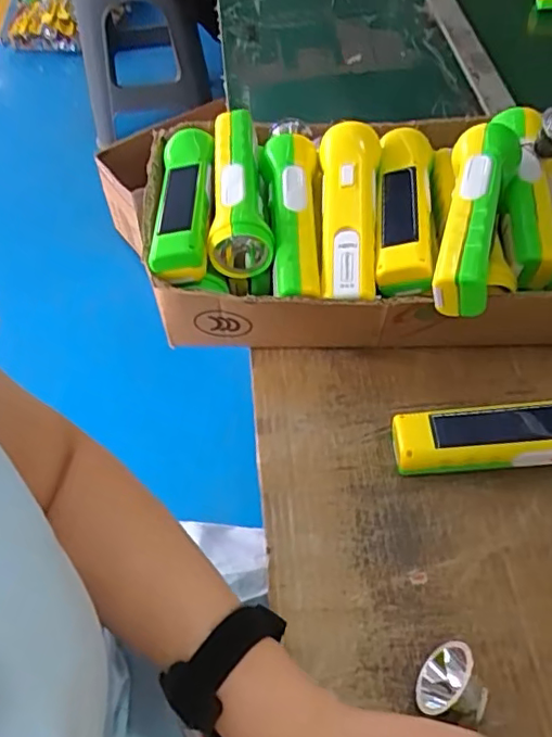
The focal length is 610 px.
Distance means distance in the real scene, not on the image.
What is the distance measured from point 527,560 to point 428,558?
65mm

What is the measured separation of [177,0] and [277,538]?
151.4 centimetres

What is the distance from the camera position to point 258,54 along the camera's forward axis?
800 millimetres

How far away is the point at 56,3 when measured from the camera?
2035mm

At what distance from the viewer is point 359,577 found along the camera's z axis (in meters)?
0.404

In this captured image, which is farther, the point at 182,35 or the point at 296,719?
the point at 182,35

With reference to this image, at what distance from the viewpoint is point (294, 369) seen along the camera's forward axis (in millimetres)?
504

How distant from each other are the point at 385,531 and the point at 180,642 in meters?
0.170

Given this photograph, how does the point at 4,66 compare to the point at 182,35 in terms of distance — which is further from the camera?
the point at 4,66

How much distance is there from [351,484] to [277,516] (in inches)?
2.37

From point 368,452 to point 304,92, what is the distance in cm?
51.2

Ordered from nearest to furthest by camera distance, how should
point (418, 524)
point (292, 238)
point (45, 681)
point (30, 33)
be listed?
point (45, 681), point (418, 524), point (292, 238), point (30, 33)

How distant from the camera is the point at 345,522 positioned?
0.427 m

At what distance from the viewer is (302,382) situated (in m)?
0.496

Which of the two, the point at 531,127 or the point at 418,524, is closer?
the point at 418,524

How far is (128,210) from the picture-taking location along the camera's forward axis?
141.8 cm

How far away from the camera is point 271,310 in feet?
1.517

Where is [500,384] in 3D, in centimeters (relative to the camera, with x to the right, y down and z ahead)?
(18.1, 1.3, 49.1)

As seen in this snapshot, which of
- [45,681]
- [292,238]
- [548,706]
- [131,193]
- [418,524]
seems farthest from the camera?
[131,193]

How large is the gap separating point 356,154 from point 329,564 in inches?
12.60

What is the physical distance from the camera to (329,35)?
0.814 metres

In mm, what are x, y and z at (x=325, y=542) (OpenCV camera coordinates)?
(35, 121, 420)

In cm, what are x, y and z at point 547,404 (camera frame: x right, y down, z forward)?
(19.7, 2.6, 44.2)
